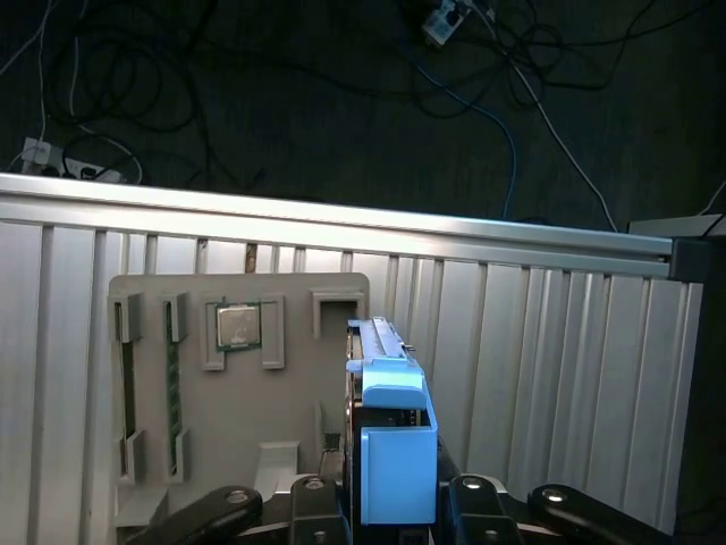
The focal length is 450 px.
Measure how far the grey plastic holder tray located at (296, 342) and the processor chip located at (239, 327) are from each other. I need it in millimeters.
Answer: Straight line: 47 millimeters.
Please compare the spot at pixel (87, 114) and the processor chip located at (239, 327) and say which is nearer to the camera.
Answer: The processor chip located at (239, 327).
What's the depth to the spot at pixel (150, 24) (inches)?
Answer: The depth is 43.3 inches.
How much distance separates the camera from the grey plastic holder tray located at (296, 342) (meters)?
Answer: It's about 0.365 meters away.
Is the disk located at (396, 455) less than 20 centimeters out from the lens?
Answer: Yes.
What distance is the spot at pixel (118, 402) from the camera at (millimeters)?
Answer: That's 350 millimeters.
